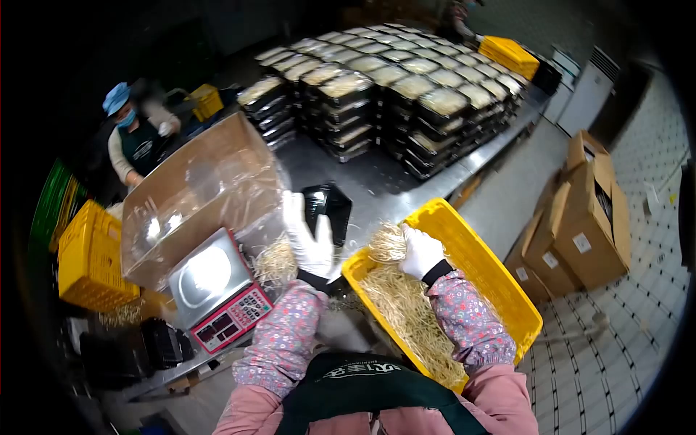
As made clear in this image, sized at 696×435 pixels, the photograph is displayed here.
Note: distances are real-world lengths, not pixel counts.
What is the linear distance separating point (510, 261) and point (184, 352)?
200.7 centimetres

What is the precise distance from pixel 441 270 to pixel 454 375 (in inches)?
17.82

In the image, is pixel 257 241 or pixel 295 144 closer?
pixel 257 241

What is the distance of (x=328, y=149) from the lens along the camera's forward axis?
84.5 centimetres

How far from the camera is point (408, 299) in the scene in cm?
66.8

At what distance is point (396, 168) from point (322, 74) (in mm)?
459

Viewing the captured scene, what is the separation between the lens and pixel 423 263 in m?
0.414

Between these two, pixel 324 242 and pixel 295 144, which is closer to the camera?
pixel 324 242

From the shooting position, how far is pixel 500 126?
91.3 centimetres

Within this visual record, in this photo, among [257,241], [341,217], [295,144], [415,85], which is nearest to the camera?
[341,217]

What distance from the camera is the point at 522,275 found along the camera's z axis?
4.037 ft

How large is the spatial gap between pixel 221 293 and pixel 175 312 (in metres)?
0.335

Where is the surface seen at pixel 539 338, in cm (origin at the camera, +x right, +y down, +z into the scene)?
(112.1, 75.4, 85.1)

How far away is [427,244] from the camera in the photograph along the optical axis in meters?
0.438

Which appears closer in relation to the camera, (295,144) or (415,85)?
(415,85)

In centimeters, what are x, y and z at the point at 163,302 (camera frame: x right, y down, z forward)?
(-76.8, 34.9, 58.2)

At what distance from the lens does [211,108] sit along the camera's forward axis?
6.639 ft

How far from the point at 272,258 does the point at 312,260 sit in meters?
0.345

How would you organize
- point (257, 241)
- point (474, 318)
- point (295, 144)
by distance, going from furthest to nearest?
point (295, 144) > point (257, 241) > point (474, 318)

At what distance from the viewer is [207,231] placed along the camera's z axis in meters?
0.601

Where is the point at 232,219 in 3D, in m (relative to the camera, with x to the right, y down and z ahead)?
(-0.415, 0.016, 0.667)

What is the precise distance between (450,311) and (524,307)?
421mm

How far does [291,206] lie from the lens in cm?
36.7
